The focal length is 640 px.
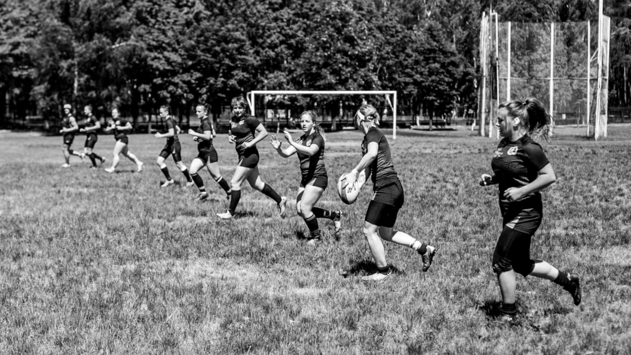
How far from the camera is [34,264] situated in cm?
760

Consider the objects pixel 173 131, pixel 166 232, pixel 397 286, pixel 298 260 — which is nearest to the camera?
pixel 397 286

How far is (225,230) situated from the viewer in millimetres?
9414

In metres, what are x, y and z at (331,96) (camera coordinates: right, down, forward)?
(1.24, -6.33, 49.66)

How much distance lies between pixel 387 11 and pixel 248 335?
5668cm

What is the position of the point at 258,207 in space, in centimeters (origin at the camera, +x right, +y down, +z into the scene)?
(-104, 55, 1164)

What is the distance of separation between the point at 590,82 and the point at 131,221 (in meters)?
25.2

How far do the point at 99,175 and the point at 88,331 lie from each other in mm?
13584

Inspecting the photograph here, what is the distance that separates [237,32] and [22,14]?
65.0 ft

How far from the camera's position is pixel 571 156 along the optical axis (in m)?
19.3

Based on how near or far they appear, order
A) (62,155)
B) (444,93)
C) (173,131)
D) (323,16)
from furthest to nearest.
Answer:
(444,93), (323,16), (62,155), (173,131)

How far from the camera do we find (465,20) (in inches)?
2174

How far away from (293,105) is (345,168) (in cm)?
3399

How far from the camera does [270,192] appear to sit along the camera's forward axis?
10.5 m

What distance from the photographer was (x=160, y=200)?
1273 centimetres

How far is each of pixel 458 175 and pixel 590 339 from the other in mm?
10898

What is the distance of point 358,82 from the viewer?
49.1m

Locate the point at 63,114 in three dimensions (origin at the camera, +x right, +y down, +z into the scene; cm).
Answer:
(-2533, -629, 6406)

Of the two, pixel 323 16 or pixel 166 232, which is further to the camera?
pixel 323 16

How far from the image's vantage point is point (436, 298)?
230 inches

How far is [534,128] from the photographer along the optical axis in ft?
16.9

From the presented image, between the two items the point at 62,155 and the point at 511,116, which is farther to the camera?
the point at 62,155

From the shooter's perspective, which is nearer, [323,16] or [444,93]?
[323,16]
